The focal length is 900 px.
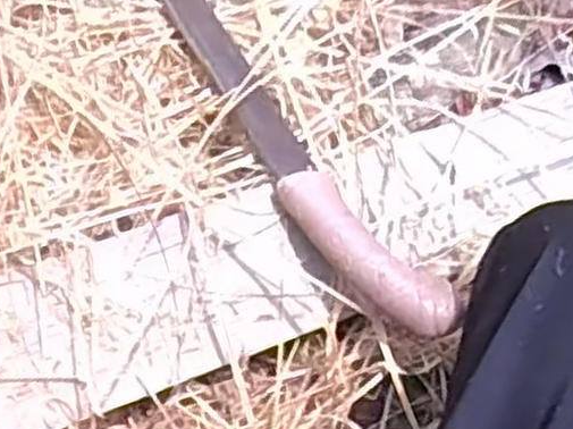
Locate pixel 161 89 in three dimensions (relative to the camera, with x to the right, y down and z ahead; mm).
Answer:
(-89, -88, 645)

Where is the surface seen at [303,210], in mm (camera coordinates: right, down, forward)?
(10, -2, 544)

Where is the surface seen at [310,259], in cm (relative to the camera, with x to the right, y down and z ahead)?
(1.4, 2.8, 56.5)

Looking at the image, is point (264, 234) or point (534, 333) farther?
point (264, 234)

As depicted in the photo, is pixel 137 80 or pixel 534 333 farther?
pixel 137 80

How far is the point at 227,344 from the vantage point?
0.547m

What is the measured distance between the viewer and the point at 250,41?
0.656 meters

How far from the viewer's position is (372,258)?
52.3cm

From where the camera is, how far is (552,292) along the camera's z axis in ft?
1.424

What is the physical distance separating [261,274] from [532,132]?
0.206 meters

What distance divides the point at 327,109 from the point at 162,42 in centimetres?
13.9

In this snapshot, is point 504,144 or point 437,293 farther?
point 504,144

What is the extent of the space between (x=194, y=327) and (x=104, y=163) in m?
0.126

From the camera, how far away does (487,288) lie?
1.547 ft

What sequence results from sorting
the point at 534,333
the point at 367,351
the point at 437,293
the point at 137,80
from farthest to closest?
the point at 137,80 → the point at 367,351 → the point at 437,293 → the point at 534,333

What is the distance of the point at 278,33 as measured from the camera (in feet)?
2.143

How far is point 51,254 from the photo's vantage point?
0.535 m

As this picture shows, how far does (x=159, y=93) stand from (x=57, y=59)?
0.073 m

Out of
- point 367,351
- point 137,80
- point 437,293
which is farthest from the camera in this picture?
point 137,80

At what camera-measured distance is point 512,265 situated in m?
0.457

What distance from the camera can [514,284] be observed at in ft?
1.465

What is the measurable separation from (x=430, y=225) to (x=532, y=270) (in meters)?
0.148

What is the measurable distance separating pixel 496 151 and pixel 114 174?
0.252 meters
